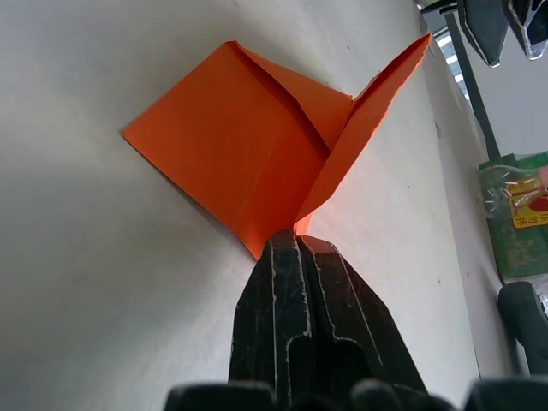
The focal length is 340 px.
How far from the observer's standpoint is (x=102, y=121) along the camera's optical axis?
0.090m

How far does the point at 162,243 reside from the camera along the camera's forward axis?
95mm

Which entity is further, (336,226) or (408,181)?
(408,181)

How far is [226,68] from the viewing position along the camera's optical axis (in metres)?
0.135

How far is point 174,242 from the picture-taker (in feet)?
0.320

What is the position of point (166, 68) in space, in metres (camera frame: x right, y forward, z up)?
(-0.036, 0.112, 0.045)

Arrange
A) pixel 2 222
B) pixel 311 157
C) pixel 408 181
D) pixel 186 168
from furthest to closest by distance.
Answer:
1. pixel 408 181
2. pixel 311 157
3. pixel 186 168
4. pixel 2 222

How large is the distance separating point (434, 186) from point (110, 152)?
0.288m

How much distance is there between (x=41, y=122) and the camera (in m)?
0.078

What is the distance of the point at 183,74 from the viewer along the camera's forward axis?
4.61 inches

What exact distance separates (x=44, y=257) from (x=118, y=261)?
0.054 feet

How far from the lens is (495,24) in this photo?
165 mm

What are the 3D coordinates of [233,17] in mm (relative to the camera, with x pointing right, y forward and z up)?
(-18, 147, 82)

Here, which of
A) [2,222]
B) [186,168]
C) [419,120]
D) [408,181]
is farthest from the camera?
[419,120]

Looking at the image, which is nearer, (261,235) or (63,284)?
(63,284)

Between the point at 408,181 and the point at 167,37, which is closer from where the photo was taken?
the point at 167,37

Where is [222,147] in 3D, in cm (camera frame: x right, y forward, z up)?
(-1.9, 12.1, 2.0)

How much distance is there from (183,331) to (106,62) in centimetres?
8.0

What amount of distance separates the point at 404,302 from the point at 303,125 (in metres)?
0.118

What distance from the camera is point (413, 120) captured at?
1.031ft

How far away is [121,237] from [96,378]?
3.3 cm

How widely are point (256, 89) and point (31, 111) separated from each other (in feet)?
0.284

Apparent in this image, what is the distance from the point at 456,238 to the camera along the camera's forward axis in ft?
1.034
